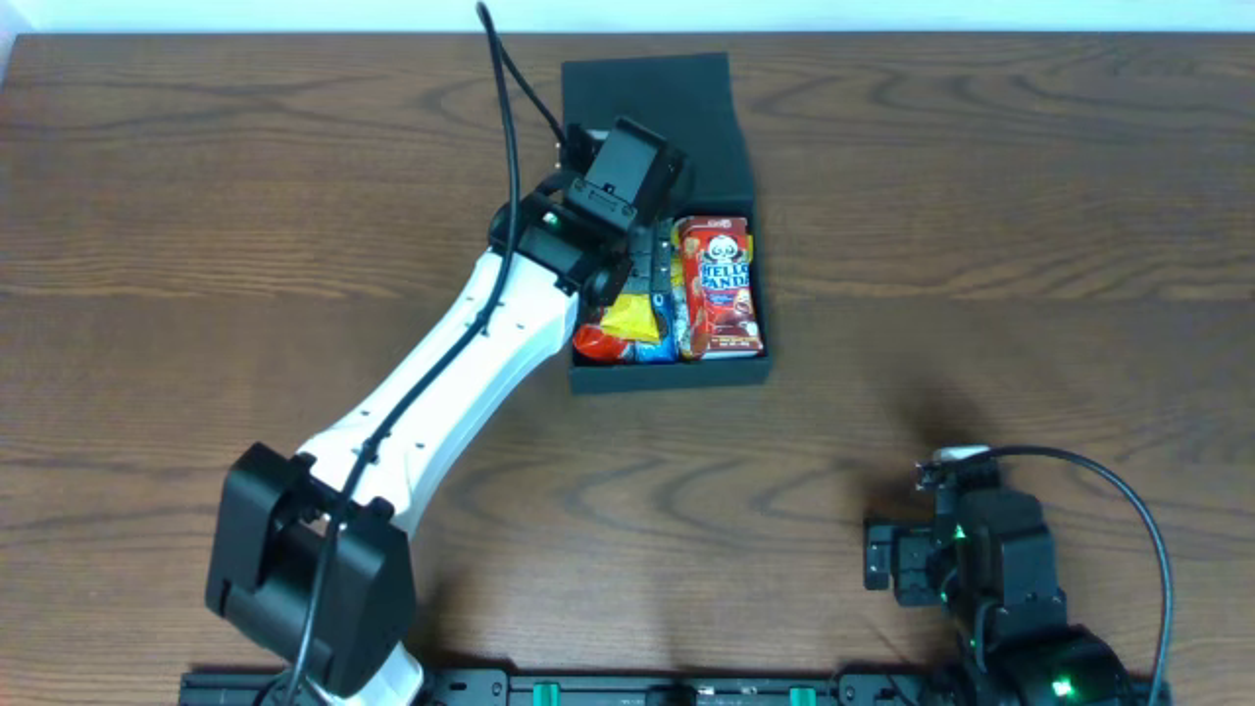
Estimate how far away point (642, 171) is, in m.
0.593
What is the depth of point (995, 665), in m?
0.594
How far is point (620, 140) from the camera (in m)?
0.595
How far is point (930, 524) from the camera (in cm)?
74.0
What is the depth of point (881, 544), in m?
0.750
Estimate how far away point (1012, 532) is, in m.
0.596
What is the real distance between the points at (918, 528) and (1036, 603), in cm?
13.8
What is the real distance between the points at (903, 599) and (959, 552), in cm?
12.2
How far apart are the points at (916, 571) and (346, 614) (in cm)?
48.3
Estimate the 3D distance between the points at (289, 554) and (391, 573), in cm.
7.5
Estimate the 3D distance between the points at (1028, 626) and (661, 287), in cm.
37.3
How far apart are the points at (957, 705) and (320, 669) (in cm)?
48.3
